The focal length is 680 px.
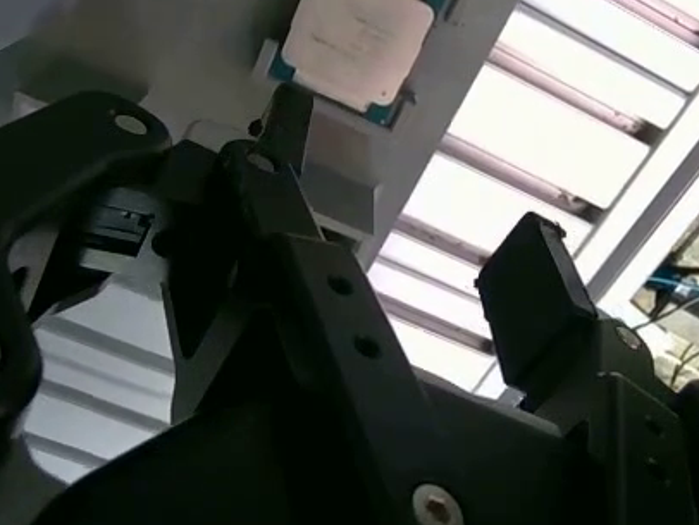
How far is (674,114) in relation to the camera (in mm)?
258

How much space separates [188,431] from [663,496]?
0.178 ft

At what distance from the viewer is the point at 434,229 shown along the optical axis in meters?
0.290

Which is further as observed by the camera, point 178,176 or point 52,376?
point 52,376

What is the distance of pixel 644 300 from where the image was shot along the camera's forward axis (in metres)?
1.278

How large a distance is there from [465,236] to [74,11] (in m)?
0.175

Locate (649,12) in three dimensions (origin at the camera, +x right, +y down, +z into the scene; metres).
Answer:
(0.110, -0.091, 0.239)

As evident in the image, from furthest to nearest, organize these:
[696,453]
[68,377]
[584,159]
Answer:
[68,377] > [584,159] > [696,453]

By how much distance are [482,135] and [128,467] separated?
22.3cm

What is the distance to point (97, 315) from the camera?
0.318m

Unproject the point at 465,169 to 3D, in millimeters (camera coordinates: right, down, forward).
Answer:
(47, -38, 273)

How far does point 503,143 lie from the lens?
0.876 ft

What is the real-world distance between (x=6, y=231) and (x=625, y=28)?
23.3cm

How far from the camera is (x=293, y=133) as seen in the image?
0.129m

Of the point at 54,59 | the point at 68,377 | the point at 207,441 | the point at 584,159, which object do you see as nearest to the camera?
the point at 207,441

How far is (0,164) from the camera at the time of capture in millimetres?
85

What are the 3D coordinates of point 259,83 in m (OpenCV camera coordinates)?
(-0.032, -0.063, 0.238)

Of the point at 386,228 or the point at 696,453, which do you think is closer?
the point at 696,453

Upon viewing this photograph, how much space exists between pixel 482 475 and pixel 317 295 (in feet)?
0.092

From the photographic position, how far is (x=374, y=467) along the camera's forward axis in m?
0.065

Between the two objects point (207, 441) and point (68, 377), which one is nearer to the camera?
point (207, 441)

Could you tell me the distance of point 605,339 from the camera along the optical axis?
4.56 inches

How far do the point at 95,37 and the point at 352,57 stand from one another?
95 millimetres
